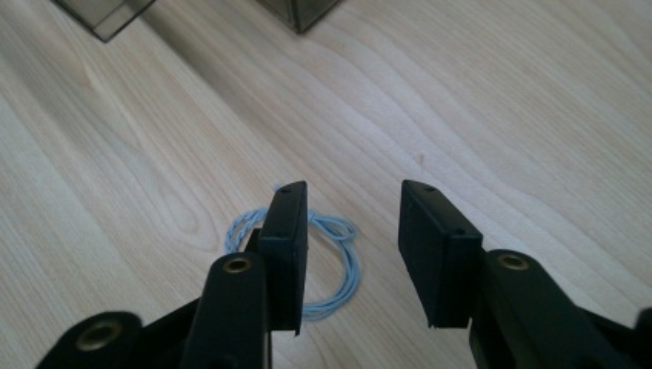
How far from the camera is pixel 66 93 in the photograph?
183 millimetres

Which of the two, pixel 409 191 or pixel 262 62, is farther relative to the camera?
pixel 262 62

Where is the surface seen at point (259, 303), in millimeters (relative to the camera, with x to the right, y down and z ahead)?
(-12, 21, 59)

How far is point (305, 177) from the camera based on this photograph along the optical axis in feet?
0.549

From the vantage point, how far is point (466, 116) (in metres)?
0.173

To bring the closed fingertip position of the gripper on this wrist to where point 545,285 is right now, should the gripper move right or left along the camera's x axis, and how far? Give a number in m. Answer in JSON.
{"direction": "right", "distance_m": 0.032}

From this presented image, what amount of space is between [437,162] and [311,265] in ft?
0.264

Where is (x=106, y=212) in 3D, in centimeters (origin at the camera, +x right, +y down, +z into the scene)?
(-10.9, 1.4, 16.6)

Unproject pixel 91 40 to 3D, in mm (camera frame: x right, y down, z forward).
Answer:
(-134, -84, 191)

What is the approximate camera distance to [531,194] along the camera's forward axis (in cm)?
16.2

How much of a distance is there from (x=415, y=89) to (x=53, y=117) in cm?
19.6

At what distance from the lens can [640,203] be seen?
0.159m

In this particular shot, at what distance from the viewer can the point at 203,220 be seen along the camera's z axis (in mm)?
163

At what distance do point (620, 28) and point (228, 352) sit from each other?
248mm

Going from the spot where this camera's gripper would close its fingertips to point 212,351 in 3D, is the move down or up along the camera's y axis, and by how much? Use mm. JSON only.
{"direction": "down", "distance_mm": 16}

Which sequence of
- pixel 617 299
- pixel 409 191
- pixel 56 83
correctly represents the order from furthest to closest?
pixel 56 83 > pixel 617 299 > pixel 409 191

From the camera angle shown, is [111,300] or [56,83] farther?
[56,83]

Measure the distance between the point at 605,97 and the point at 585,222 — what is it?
6.9cm

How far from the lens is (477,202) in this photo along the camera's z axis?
0.162 metres

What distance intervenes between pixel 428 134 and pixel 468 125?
0.85 inches

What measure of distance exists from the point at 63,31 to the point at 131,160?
9.5cm

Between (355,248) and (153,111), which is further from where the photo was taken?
(153,111)

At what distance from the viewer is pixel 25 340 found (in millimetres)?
154

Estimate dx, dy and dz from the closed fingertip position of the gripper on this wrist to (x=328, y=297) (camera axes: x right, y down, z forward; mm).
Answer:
(-7, 43, 41)

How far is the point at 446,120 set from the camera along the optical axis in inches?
6.79

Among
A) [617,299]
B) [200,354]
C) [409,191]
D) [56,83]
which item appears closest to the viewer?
[200,354]

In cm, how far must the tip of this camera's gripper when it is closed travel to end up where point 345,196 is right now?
5.2
